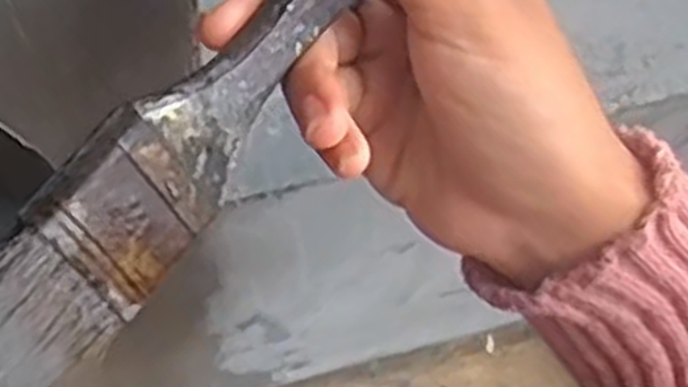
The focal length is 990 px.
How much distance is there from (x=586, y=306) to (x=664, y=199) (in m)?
0.035

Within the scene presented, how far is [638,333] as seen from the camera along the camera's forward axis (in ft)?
0.920

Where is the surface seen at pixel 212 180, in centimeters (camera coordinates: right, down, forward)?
(-3.0, -0.3, 22.1)

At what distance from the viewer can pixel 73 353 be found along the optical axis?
20.5 cm

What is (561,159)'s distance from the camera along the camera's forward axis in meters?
0.246

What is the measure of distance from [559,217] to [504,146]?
0.026 meters

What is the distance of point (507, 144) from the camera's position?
0.793 feet

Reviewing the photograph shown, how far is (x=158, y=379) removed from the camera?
1265 millimetres

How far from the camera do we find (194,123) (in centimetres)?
21.3

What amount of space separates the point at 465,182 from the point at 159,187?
8.3 centimetres

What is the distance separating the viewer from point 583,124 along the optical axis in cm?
25.2

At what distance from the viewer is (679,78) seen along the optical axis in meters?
0.588

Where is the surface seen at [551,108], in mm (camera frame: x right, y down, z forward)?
(48, -21, 243)

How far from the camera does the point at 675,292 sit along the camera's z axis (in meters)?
0.273

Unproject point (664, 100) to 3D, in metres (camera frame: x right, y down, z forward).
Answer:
(0.178, -0.054, 0.589)
